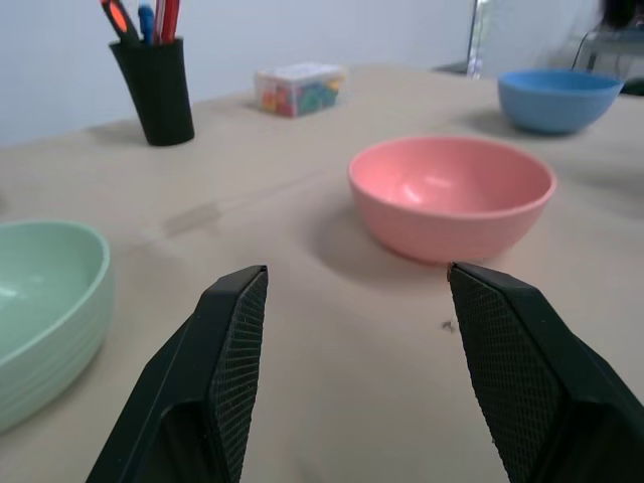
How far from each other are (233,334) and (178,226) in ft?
1.005

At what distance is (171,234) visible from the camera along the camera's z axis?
1.121ft

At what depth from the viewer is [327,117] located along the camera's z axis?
1.999ft

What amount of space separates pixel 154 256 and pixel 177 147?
264mm

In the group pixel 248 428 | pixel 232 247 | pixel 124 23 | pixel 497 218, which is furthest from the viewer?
pixel 124 23

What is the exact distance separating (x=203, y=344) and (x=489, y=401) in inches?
2.25

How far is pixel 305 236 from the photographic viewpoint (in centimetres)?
32.1

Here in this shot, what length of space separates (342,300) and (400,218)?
0.206 ft

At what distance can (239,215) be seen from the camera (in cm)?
36.1

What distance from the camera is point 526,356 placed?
6.5 cm

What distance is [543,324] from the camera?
0.067 meters

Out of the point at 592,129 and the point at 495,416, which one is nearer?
the point at 495,416

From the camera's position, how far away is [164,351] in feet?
0.217

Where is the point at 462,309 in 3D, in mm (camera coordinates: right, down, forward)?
(33, 16, 96)

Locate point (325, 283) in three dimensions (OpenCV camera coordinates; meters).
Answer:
(0.001, 0.027, 0.268)

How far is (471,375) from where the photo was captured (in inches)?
3.58

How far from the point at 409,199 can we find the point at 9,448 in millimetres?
298

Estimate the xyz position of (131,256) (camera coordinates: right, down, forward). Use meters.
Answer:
(-0.155, 0.010, 0.316)

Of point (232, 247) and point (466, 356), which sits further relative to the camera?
point (232, 247)

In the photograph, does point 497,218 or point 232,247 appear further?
point 232,247

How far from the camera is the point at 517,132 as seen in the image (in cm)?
50.3

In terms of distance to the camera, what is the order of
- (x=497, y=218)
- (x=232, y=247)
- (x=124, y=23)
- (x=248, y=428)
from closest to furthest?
(x=248, y=428) < (x=497, y=218) < (x=232, y=247) < (x=124, y=23)

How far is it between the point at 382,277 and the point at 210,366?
215 mm
